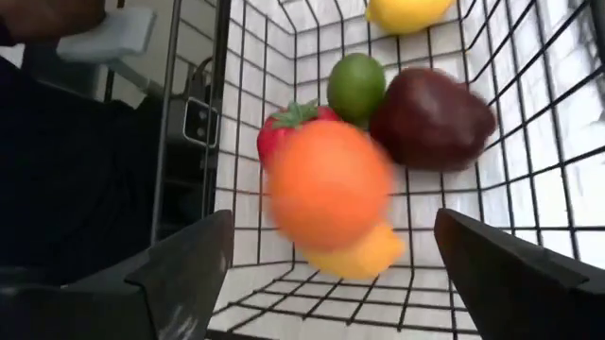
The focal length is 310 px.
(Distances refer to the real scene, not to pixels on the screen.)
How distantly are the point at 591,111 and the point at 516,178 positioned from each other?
65 mm

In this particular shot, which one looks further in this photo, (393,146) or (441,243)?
(393,146)

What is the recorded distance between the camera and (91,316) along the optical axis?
46 millimetres

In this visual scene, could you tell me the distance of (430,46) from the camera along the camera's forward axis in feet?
0.86

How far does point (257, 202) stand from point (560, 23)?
283 mm

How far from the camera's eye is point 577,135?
0.21 meters

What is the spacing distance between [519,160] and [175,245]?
0.23m

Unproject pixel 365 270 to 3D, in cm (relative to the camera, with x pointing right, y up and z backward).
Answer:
(4.1, -6.8, -21.3)

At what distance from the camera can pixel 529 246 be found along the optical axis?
0.247 ft

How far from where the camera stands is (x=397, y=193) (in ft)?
0.82

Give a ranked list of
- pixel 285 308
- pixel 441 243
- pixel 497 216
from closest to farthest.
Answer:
pixel 441 243 < pixel 497 216 < pixel 285 308

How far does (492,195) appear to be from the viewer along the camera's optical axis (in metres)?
0.22

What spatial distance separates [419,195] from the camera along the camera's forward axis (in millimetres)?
245

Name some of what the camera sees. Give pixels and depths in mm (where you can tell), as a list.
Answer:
- orange [325, 184]
- yellow lemon [354, 255]
- dark red fruit [430, 119]: 188 mm

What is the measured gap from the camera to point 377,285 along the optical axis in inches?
9.19

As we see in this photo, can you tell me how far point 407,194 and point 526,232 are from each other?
82mm

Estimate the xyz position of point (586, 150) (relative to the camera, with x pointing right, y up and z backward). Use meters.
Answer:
(0.186, 0.014, -0.203)

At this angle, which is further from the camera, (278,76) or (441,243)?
(278,76)
